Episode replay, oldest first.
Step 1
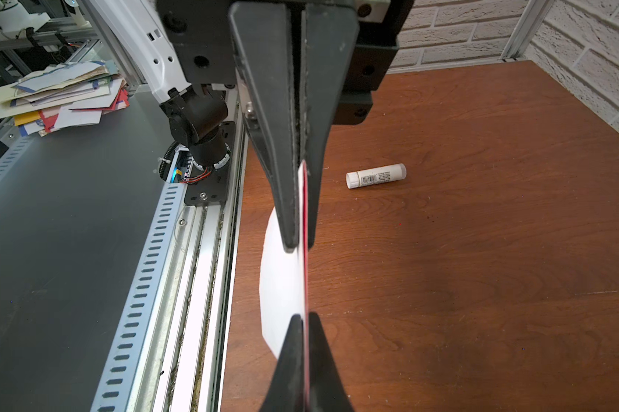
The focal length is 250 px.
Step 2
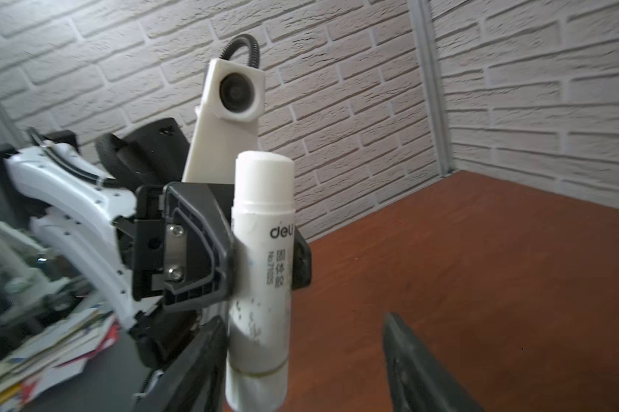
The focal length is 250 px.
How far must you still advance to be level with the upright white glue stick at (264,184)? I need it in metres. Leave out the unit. 0.016
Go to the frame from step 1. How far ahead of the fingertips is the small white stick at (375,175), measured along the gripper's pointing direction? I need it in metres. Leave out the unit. 0.310
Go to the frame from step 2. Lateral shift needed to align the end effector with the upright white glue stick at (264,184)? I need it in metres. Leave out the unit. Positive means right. -0.012
